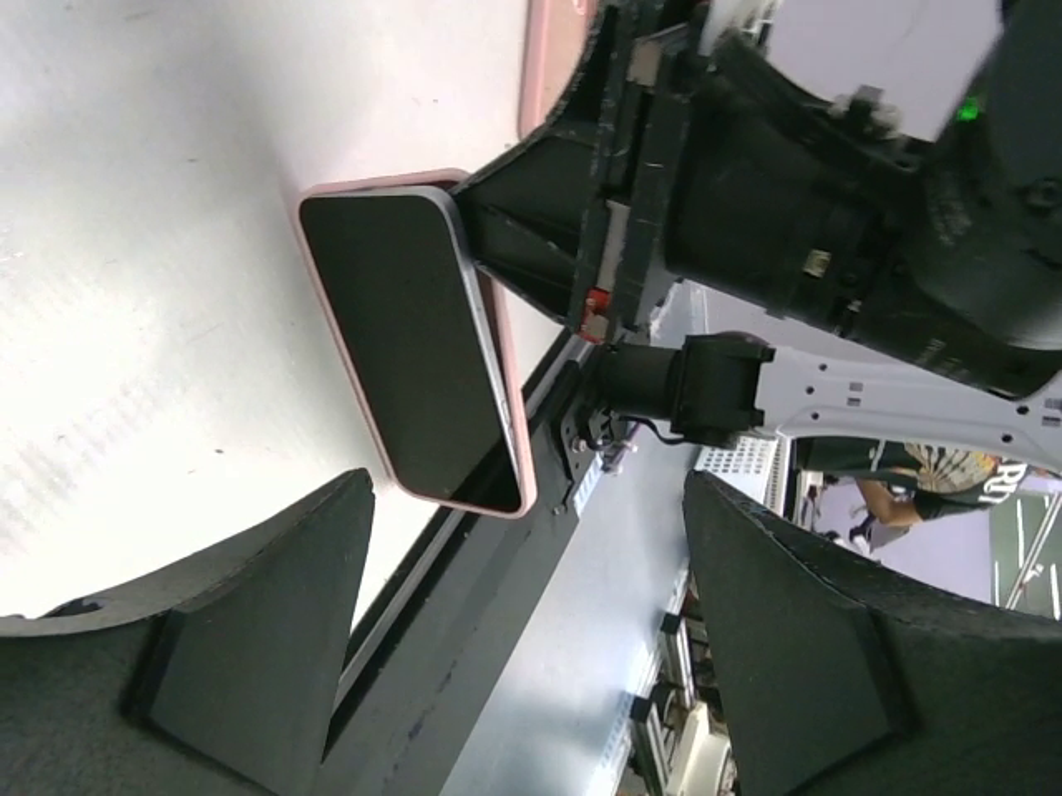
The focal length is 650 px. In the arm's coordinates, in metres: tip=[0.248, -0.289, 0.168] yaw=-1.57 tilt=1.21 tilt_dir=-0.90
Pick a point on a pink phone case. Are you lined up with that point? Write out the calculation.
Pink phone case: at (448, 174)
Spot straight below the gripper: (126, 409)
Gap right in the image ≈ 0.088 m
Gap up in the image ≈ 0.075 m
Image right, in the arm's axes = (cos(yaw), sin(yaw)) = (cos(-1.57), sin(-1.57)) = (0.001, -1.000)
Image up, in the arm's axes = (-sin(yaw), cos(yaw)) = (1.000, 0.001)
Move = gap right * image right + gap up * image up = 0.088 * (0.001, -1.000) + 0.075 * (1.000, 0.001) = (0.075, -0.088) m
Goal = tip + move = (0.248, -0.289) + (0.075, -0.088) = (0.323, -0.377) m
Length of the move = sqrt(0.075^2 + (-0.088)^2) = 0.116 m
Lined up (within 0.02 m)? 0.116 >= 0.02, so no
